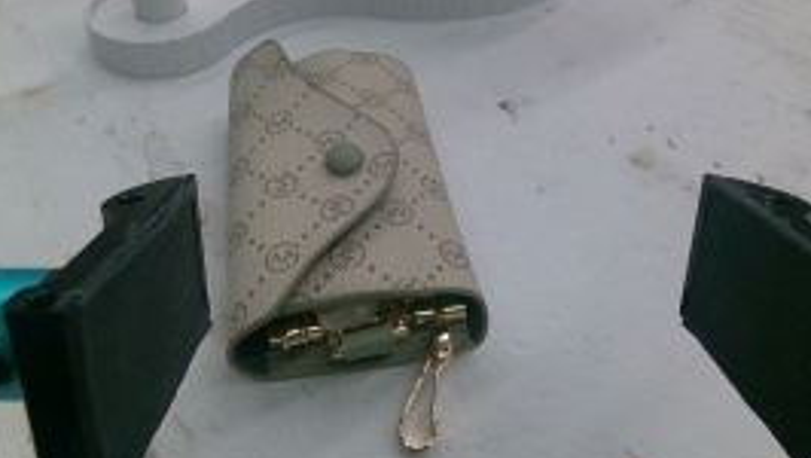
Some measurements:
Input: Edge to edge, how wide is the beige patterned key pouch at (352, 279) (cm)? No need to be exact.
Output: I'd estimate 6 cm.
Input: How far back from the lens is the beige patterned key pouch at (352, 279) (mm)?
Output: Roughly 155 mm.
